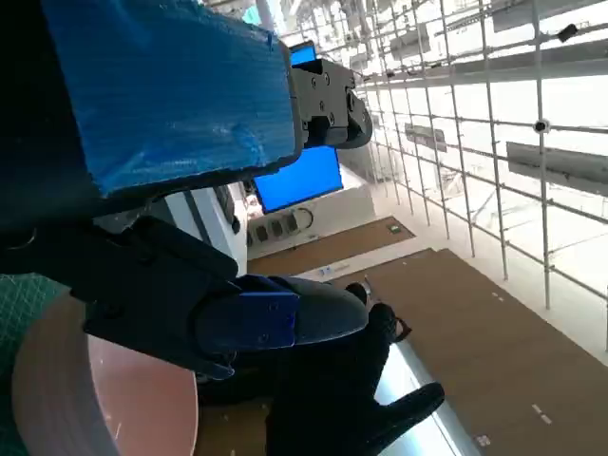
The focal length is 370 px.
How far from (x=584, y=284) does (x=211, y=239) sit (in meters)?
2.973

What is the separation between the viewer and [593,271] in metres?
2.786

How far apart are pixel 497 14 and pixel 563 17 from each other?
1.878ft

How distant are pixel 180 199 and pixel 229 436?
1790mm

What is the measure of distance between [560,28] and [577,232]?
1.483 meters

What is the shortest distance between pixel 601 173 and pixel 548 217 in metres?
0.722

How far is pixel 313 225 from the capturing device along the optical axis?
18.958 ft

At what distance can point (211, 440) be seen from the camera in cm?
232.4

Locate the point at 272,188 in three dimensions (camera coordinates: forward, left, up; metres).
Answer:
(1.456, 0.119, 0.163)

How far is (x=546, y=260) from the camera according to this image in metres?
3.139

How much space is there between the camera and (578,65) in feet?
7.664

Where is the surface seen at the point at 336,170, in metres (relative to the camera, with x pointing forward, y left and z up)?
(1.477, -0.134, 0.237)

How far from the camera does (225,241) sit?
124.5 centimetres

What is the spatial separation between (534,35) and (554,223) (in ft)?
4.826

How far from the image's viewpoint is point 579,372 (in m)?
2.054

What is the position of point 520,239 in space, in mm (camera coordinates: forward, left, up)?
(3494, -2052, -90)

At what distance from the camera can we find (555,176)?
282.1 centimetres

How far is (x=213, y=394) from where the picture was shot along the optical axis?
7.673 ft
